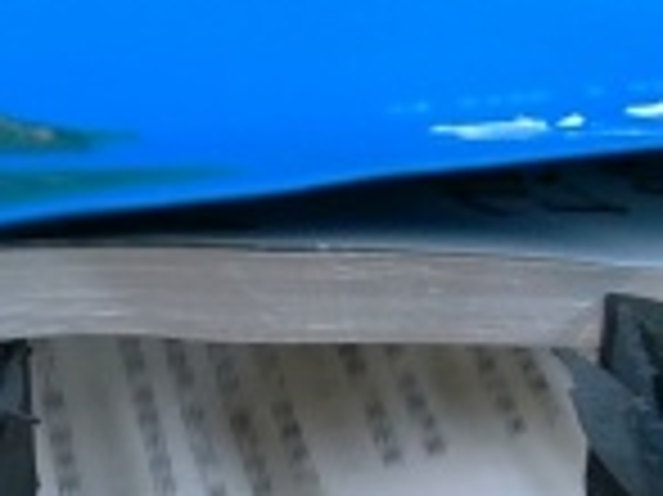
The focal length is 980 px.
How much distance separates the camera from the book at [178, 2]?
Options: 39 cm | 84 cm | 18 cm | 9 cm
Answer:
18 cm
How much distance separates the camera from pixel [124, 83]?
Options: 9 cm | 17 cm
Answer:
17 cm
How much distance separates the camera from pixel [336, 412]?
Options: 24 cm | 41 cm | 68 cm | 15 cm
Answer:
15 cm
